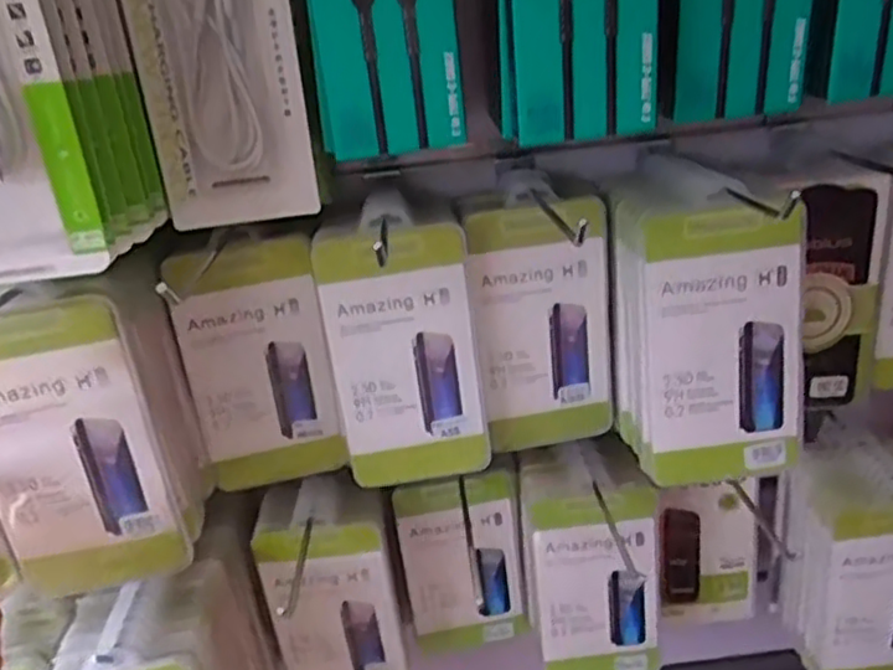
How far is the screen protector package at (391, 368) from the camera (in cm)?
48.4
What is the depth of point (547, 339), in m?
0.49
